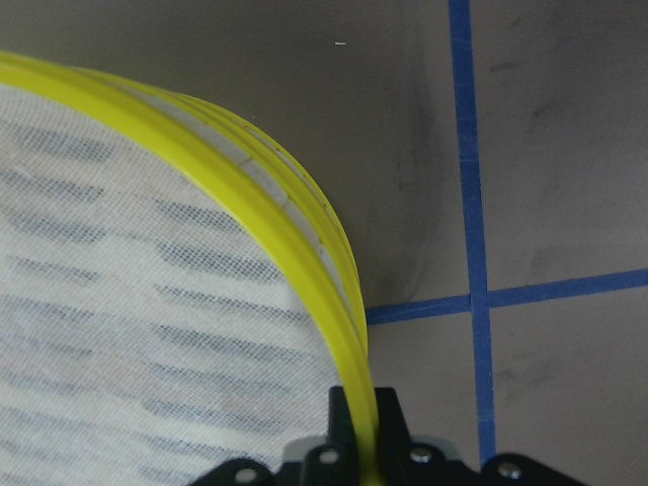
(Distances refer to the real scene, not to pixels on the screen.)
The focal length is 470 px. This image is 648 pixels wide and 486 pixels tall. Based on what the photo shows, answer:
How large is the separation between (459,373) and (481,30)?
181mm

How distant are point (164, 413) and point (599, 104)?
0.797 feet

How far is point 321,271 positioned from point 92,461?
0.12m

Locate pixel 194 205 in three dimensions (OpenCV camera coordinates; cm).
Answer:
(-4.2, -1.1, 14.7)

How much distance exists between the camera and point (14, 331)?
15.7cm

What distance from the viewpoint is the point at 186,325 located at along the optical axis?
158mm

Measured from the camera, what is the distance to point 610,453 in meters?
0.28

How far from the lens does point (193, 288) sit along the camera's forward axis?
15.4 cm

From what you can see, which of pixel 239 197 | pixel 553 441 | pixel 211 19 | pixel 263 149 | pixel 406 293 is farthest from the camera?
pixel 553 441

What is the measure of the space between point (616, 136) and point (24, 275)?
26.8 cm

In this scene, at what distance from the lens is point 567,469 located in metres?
0.28

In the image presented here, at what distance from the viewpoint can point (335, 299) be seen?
0.12 m

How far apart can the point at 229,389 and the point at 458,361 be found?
0.15 m

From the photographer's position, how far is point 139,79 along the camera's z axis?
0.22 meters

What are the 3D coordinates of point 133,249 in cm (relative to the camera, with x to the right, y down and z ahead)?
(-6.4, 0.3, 15.2)

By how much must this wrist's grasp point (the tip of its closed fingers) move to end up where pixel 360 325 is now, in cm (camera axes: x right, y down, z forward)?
(0.4, -2.0, 5.8)

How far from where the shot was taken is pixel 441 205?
243 mm

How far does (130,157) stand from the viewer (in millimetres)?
141

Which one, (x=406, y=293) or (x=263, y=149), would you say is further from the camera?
(x=406, y=293)

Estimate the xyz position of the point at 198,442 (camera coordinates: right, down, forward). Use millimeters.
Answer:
(-47, 73, 168)

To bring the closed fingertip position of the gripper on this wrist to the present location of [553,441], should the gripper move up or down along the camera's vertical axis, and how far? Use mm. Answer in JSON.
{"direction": "down", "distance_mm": 60}

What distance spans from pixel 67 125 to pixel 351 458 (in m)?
0.12

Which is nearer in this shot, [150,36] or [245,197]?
[245,197]

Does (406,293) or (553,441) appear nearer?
(406,293)

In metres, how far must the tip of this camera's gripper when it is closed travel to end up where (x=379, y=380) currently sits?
0.11

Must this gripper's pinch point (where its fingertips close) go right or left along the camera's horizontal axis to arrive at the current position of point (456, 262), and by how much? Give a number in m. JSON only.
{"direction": "right", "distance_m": 0.057}

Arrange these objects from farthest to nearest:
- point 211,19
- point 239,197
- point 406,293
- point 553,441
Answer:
point 553,441 → point 406,293 → point 211,19 → point 239,197
